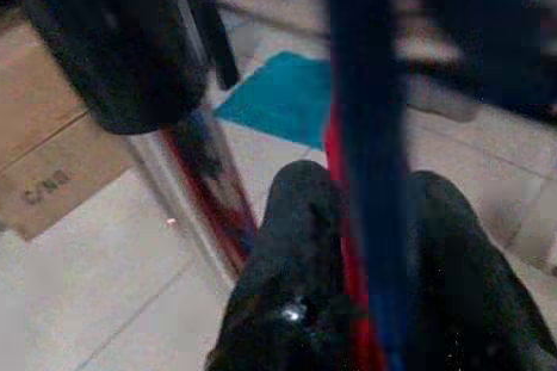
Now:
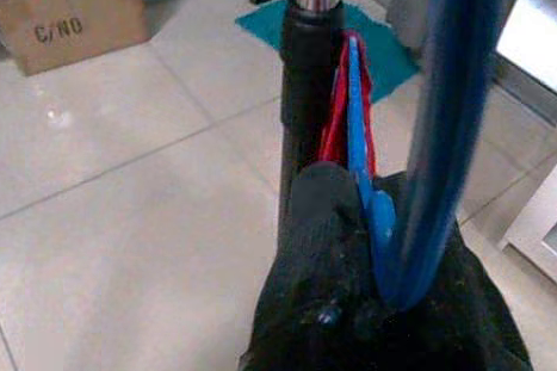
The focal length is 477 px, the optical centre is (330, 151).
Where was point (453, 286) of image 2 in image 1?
on the gripper
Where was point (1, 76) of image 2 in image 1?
[4, 248]
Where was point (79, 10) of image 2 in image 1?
[58, 163]
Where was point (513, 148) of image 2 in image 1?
[526, 157]
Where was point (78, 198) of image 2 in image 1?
[112, 357]
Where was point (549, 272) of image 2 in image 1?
out of view
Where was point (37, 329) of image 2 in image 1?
out of view
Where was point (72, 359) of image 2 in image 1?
out of view
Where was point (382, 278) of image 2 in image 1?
on the gripper
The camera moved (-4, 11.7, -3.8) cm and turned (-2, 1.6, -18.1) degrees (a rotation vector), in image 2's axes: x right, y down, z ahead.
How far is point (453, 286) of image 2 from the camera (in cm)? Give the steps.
In image 1: it moves with the camera, so can't triangulate
Estimated depth ≈ 6.2 cm
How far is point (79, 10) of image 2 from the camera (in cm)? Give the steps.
In image 1: (58, 163)
Lens distortion: small
Without the rotation = (58, 163) rotated by (2, -1.6, 18.1) degrees = (52, 58)
Parallax in y = 58 − 10 = 48 px
Pixels from centre = 58 − 151 = -93 px
Depth = (focal length × move down − pixels from centre × move ahead) / parallax = (477 × 11.7 − (-93) × (-3.8)) / 48 = (5580.9 − 353.4) / 48 = 5227.5 / 48 = 108.9 cm
